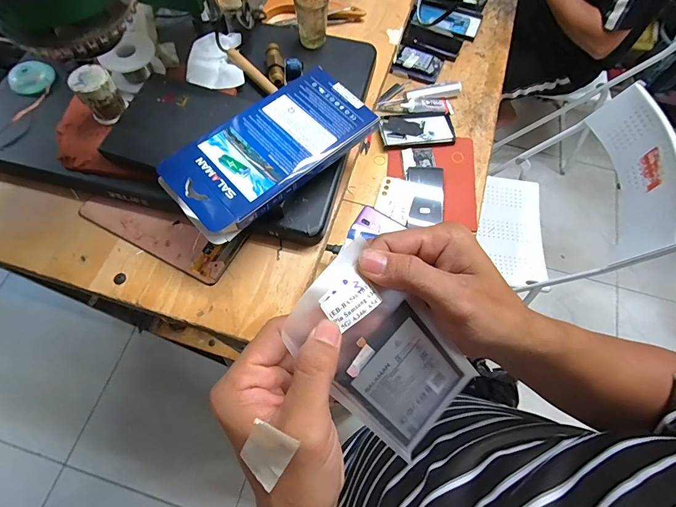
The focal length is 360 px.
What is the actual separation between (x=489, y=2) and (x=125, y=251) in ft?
3.787

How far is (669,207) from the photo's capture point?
0.712m

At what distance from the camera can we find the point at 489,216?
1122 millimetres

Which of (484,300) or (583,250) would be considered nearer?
(484,300)

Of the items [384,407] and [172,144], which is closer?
[384,407]

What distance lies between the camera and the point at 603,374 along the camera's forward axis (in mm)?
261

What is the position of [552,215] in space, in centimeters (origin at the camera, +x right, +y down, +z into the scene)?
(89.5, -15.8, 152.0)

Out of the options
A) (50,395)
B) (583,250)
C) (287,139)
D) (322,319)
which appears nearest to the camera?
(322,319)

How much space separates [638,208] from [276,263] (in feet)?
2.851

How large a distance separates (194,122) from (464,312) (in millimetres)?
292

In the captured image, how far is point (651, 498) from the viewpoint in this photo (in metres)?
0.190

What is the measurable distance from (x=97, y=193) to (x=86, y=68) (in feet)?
0.367

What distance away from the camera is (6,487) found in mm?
1177

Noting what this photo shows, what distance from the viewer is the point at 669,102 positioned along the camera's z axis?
1.557 m

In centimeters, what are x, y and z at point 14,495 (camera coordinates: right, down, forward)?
(-104.0, 77.7, 117.1)

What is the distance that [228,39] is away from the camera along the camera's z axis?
405 millimetres

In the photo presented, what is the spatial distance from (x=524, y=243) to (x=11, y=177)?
1.137 metres

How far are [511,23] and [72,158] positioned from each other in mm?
1102

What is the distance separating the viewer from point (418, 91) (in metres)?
0.873

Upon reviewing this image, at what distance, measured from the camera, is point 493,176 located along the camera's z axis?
1.180 meters

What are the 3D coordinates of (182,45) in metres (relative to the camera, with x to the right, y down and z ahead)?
(-0.169, -0.227, 0.397)

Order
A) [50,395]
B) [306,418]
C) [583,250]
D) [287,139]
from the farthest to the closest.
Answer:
[583,250]
[50,395]
[287,139]
[306,418]

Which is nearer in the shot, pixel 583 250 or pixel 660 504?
pixel 660 504
